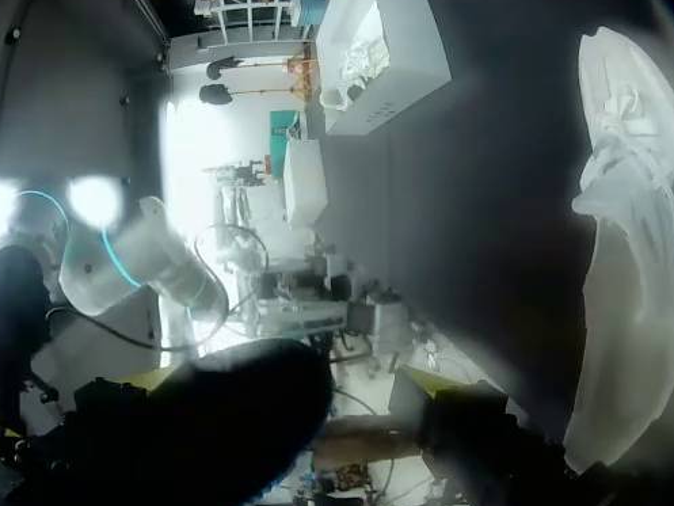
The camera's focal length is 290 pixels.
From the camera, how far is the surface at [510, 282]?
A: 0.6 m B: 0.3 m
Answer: B
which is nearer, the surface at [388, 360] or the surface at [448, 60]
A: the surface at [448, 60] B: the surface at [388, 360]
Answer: A
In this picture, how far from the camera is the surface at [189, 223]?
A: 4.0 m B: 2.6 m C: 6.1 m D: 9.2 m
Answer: A
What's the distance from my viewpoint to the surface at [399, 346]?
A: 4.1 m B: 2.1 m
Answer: B
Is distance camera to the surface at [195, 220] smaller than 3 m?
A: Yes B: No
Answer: B
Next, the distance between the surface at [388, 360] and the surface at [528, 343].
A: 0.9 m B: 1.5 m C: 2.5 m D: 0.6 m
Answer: C
